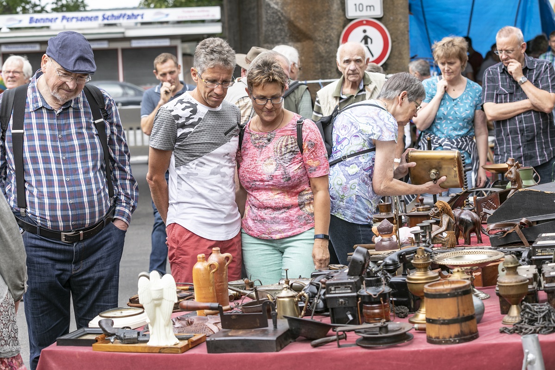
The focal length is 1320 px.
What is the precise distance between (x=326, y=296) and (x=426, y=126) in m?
5.93

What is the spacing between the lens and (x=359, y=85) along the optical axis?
10130mm

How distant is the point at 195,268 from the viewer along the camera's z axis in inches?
195

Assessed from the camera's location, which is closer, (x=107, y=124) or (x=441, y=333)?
(x=441, y=333)

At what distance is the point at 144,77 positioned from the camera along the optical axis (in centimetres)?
4288

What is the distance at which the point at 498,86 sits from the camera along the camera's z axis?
9.98 m

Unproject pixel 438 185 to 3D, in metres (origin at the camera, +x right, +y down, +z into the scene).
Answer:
(0.90, 0.00, 7.38)

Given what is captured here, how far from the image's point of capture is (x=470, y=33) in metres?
17.2

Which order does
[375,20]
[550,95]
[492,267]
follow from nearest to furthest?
[492,267] → [550,95] → [375,20]

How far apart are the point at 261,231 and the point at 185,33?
32.7 metres

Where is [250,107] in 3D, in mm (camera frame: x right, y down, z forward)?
(-174, -498, 8516)

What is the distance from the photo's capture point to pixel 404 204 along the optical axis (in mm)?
8698

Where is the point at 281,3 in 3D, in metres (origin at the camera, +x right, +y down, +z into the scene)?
(0.04, -1.99, 14.54)

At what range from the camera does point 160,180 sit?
256 inches

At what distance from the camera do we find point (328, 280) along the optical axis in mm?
4588

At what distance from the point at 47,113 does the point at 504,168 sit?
310 cm

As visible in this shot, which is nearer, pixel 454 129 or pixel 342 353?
pixel 342 353

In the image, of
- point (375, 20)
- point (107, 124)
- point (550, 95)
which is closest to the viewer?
point (107, 124)

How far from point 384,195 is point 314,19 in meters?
7.95

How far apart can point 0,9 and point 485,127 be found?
187 feet

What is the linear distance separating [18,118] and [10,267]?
1.55 meters

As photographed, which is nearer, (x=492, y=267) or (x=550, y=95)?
(x=492, y=267)

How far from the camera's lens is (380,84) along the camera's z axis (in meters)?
10.3
